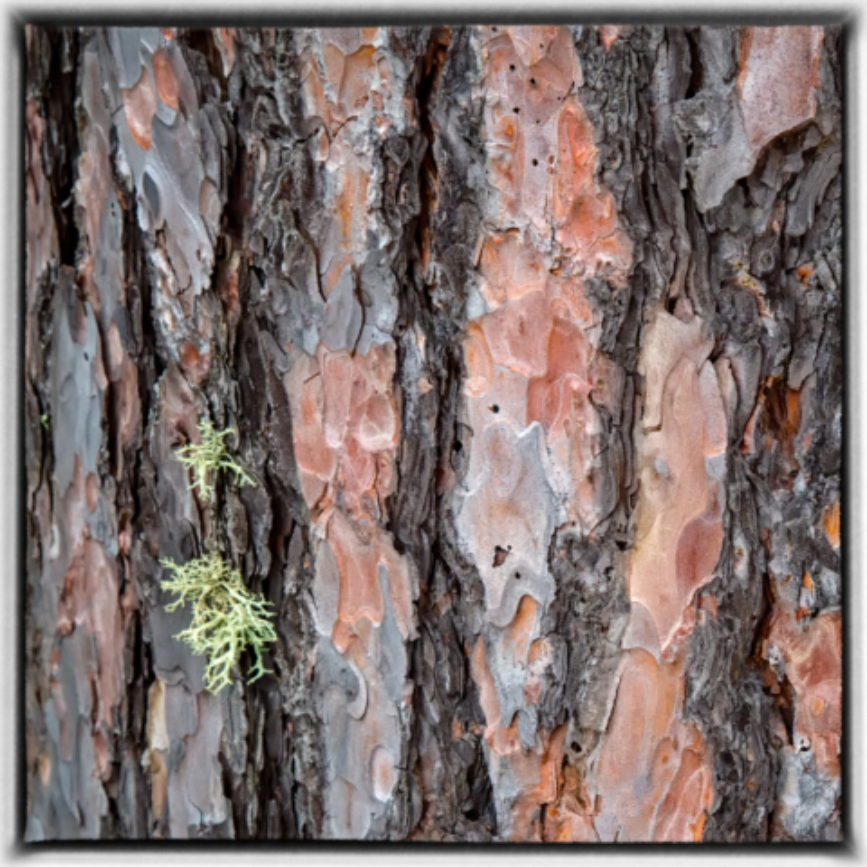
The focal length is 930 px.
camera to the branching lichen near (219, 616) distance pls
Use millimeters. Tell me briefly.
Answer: The camera sees the branching lichen near (219, 616) at a depth of 446 millimetres.
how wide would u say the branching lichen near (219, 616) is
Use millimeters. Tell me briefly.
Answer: To grasp the branching lichen near (219, 616), the gripper must open about 45 millimetres.
